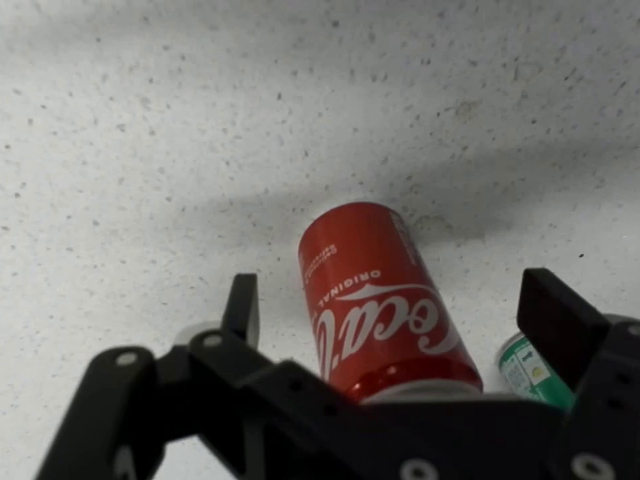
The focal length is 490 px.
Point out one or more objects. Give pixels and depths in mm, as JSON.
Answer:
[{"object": "can", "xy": [380, 299], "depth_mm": 176}]

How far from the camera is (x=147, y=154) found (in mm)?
201

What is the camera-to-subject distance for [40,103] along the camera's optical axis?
180 millimetres

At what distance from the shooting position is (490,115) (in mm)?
217

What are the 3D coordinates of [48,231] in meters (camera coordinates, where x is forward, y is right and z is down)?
(0.216, -0.124, -0.004)

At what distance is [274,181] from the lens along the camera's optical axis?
220mm

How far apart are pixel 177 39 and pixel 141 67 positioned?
17 millimetres

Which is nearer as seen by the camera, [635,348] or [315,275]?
[635,348]

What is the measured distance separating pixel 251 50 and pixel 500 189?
0.139 metres

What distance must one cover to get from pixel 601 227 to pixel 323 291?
174 millimetres

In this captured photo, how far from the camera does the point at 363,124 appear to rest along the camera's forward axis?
0.688 feet

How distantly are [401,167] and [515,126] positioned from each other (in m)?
0.053

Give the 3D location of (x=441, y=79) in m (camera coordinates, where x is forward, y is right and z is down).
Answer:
(0.202, 0.050, -0.066)

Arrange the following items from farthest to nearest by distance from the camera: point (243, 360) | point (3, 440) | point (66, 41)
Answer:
point (3, 440) > point (66, 41) > point (243, 360)

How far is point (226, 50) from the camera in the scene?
0.591ft

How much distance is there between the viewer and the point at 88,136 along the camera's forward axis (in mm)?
192

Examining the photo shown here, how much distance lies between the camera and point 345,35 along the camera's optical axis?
184 mm

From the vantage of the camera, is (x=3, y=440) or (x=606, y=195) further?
(x=3, y=440)
